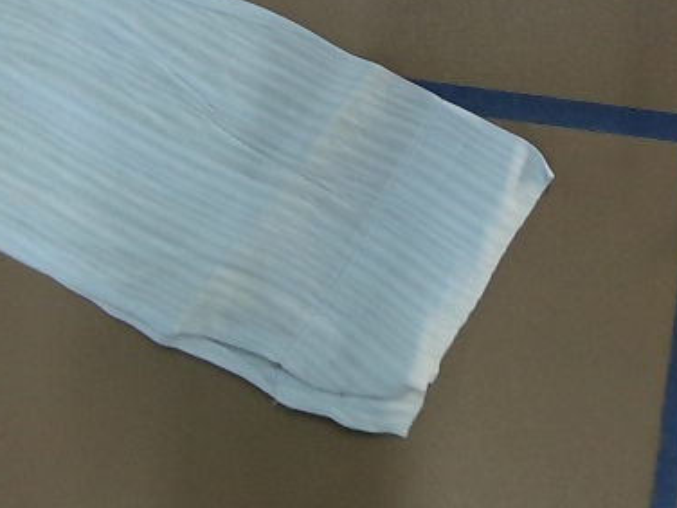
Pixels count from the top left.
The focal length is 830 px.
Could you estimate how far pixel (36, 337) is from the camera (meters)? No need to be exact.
0.32m.

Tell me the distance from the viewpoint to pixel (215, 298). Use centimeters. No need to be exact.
30cm.

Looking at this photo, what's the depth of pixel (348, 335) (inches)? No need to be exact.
12in.

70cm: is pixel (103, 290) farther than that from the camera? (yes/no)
No.

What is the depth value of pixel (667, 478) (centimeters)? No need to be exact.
29cm.

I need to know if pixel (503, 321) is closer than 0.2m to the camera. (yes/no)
No.

